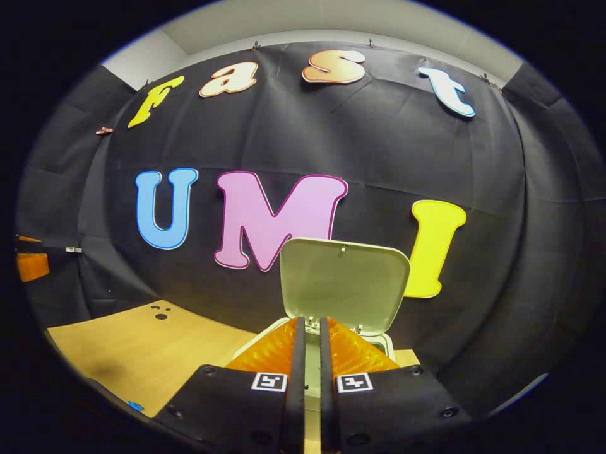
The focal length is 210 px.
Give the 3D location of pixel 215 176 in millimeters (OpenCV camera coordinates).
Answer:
(-249, -165, 521)

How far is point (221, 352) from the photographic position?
0.478 meters

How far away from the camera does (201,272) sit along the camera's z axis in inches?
22.99

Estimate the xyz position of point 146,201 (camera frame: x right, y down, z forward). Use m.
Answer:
(-0.544, -0.106, 0.539)

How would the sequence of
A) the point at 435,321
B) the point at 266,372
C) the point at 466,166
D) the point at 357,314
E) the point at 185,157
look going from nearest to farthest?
the point at 266,372
the point at 357,314
the point at 466,166
the point at 435,321
the point at 185,157

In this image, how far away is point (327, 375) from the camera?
0.067m

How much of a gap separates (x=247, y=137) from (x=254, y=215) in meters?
0.253

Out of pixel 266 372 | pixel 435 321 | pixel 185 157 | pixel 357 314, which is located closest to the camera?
pixel 266 372

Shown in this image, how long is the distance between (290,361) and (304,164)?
1.531 ft

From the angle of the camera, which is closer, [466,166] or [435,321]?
[466,166]

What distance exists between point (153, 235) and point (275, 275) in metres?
0.467

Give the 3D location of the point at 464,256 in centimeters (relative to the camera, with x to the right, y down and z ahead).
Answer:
(42.9, 8.5, 40.7)

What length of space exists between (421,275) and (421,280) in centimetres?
2.0

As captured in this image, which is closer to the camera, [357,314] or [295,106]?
[357,314]

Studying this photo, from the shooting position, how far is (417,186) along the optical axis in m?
0.419

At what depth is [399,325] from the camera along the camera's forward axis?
47.1cm

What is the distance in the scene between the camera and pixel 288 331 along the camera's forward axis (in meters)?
0.115

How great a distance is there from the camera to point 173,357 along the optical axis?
1.237 ft

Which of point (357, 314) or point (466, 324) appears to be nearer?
point (357, 314)

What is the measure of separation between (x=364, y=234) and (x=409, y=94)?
1.602 ft

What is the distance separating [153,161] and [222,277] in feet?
1.699

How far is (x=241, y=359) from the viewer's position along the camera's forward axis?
78 mm

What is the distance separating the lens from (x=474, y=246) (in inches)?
15.59
